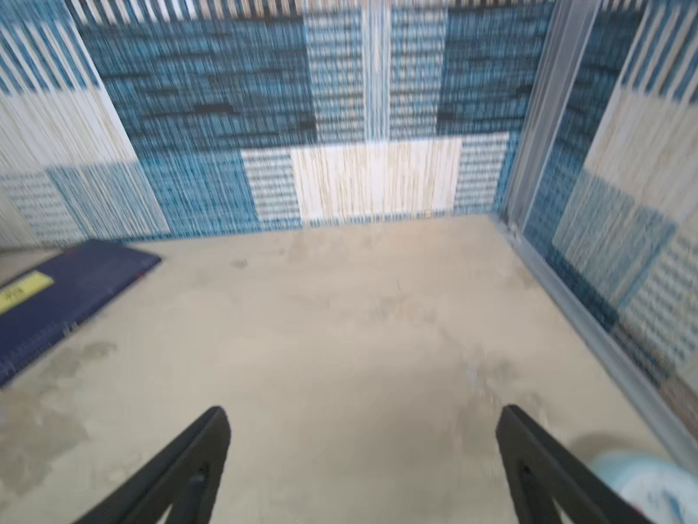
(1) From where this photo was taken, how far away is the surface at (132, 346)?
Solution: 320 millimeters
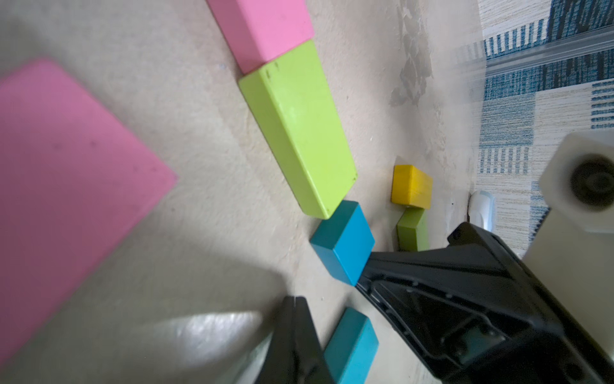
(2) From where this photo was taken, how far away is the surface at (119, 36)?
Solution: 50 millimeters
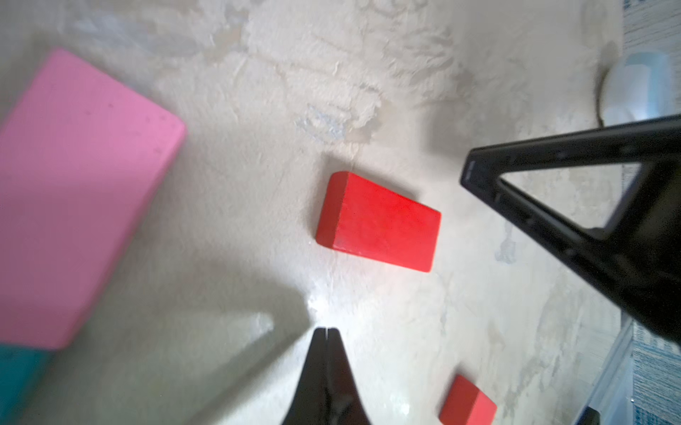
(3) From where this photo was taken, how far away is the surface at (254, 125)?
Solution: 87 millimeters
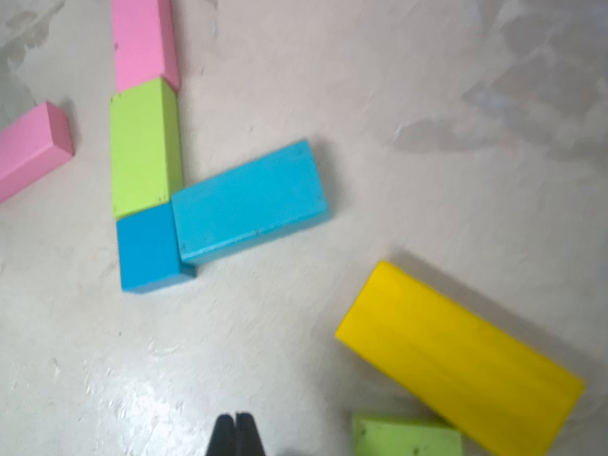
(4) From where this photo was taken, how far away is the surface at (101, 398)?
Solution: 143 millimeters
